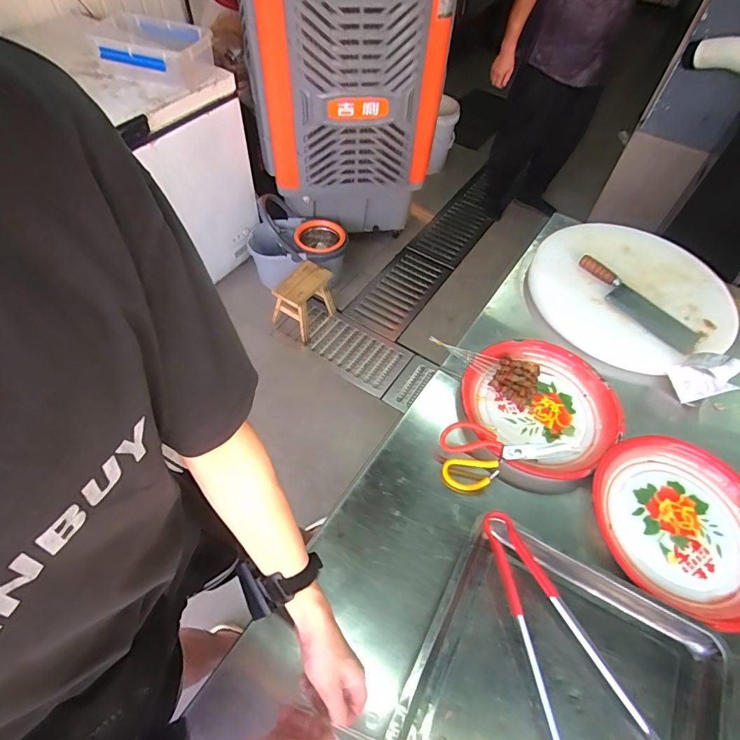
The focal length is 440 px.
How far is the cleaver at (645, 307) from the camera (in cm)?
101.0
